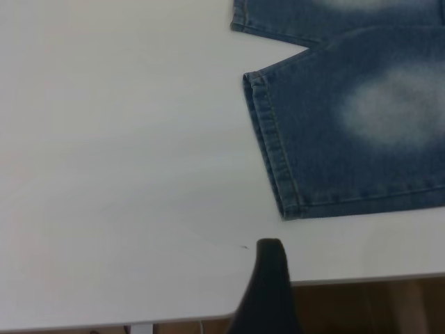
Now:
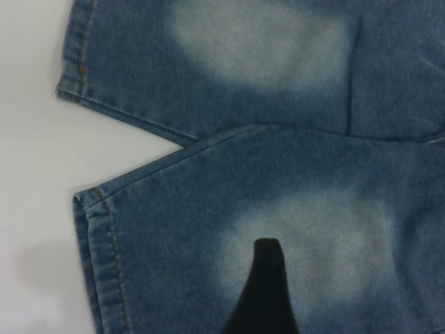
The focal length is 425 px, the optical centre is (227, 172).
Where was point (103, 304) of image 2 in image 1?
[264, 133]
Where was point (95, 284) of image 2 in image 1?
[259, 123]
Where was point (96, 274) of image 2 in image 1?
[259, 117]
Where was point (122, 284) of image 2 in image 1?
[276, 123]
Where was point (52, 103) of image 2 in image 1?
[230, 35]
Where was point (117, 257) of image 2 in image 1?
[272, 108]
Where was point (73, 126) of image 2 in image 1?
[241, 45]
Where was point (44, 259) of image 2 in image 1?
[232, 111]
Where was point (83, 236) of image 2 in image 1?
[250, 99]
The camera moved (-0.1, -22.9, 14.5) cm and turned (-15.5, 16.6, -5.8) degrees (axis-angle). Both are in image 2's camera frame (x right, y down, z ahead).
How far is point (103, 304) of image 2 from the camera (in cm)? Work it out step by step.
Match in image 1: (264, 133)
Lens distortion: small
With the camera's turn undone = (264, 133) rotated by (15.5, -16.6, 5.8) degrees = (148, 7)
Parallax in y = 7 - 304 = -297 px
Pixels from centre = 7 - 172 = -165 px
Depth = (focal length * move down - pixels from centre * move ahead) / parallax = (425 * (-22.9) - (-165) * 14.5) / (-297) = (-9732.5 - (-2392.5)) / (-297) = -7340 / (-297) = 24.7 cm
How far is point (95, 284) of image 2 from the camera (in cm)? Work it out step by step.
Match in image 1: (259, 123)
Lens distortion: small
With the camera's turn undone = (259, 123) rotated by (15.5, -16.6, 5.8) degrees = (143, -6)
Parallax in y = -6 - 284 = -290 px
Pixels from centre = -6 - 172 = -178 px
Depth = (focal length * move down - pixels from centre * move ahead) / parallax = (425 * (-22.9) - (-178) * 14.5) / (-290) = (-9732.5 - (-2581)) / (-290) = -7151.5 / (-290) = 24.7 cm
